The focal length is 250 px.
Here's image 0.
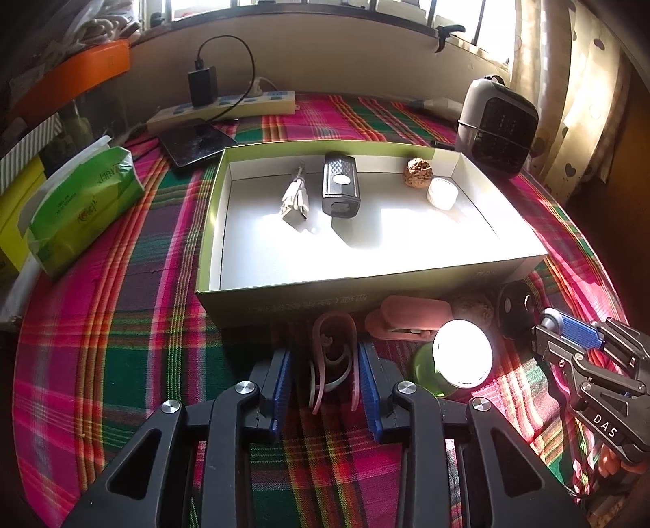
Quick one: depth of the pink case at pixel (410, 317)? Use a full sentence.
The camera is 0.117 metres from the pink case at pixel (410, 317).

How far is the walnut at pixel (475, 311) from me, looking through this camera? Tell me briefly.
Maybe 0.123 metres.

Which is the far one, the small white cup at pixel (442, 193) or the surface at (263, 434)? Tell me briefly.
Looks like the small white cup at pixel (442, 193).

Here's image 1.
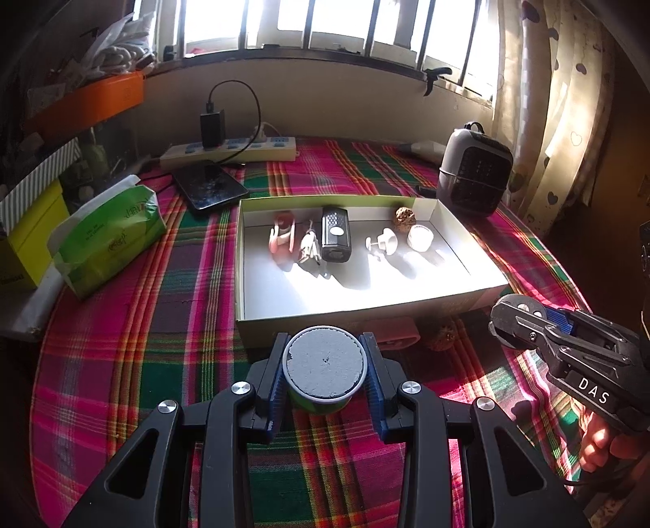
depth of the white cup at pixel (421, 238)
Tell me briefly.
Roughly 0.258 metres.

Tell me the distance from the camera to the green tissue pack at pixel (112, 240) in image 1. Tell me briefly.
0.182 metres from the camera.

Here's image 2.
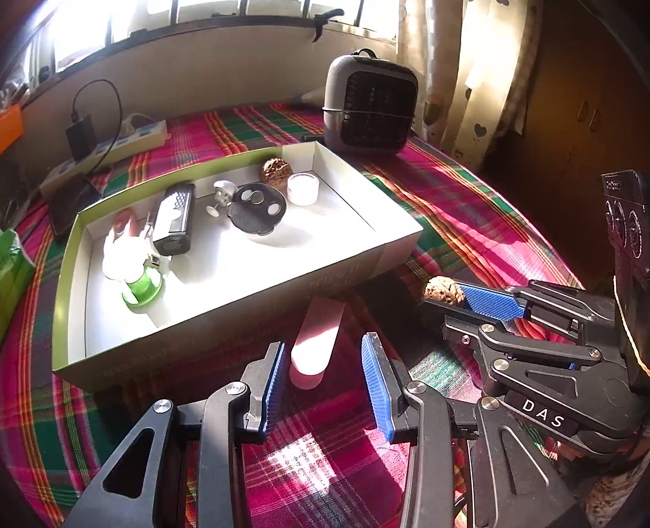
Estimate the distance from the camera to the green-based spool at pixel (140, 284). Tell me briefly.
Estimated at 0.129 metres.

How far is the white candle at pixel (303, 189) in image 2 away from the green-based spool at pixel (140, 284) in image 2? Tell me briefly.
Just about 0.145 metres.

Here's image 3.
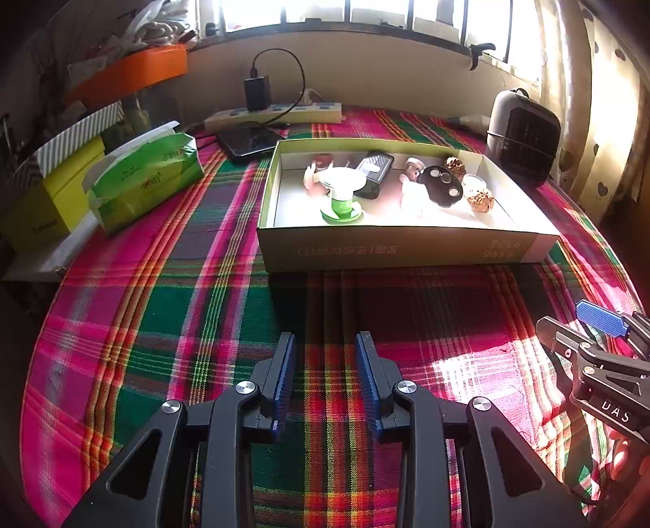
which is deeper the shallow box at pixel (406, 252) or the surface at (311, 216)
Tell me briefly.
The surface at (311, 216).

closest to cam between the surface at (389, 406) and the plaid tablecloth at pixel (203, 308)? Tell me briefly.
That would be the surface at (389, 406).

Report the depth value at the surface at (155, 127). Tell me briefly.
I'd estimate 0.359 metres.

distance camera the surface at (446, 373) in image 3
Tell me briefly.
Close to 0.116 metres.

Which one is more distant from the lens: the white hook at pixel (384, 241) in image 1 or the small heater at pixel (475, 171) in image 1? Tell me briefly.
The small heater is further.

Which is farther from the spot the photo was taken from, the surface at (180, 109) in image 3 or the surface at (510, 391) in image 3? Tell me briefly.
That's the surface at (180, 109) in image 3.

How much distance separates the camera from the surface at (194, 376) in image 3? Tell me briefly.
Looks like 0.114 metres.

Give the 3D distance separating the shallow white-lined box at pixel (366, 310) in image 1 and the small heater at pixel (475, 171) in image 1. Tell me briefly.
Roughly 0.291 metres in a straight line.

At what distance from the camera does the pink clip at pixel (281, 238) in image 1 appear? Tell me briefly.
I'd estimate 0.231 metres.

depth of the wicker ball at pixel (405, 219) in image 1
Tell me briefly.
0.266 metres, roughly.

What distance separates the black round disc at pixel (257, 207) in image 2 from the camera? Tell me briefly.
Approximately 0.177 metres.

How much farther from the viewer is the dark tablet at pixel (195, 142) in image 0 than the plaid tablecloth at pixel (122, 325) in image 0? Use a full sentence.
The dark tablet at pixel (195, 142) in image 0 sits 0.122 metres further back.

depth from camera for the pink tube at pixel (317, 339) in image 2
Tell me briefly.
0.116 metres or so.

